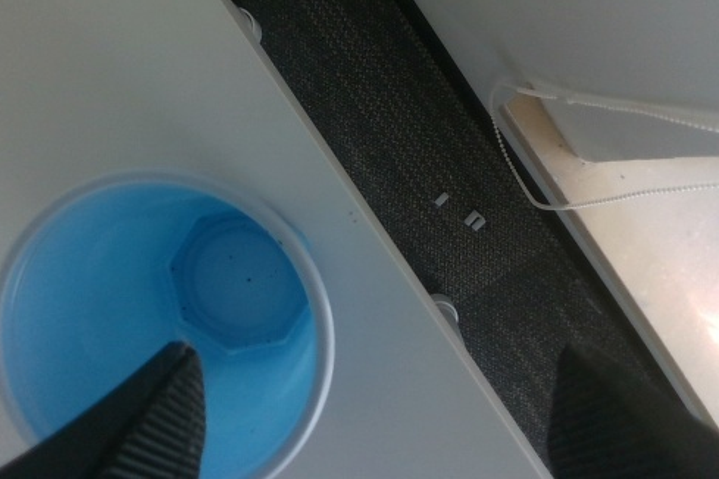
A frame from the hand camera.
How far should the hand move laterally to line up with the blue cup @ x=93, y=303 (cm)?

Left 7.4 cm

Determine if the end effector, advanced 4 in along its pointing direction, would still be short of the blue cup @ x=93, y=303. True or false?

False

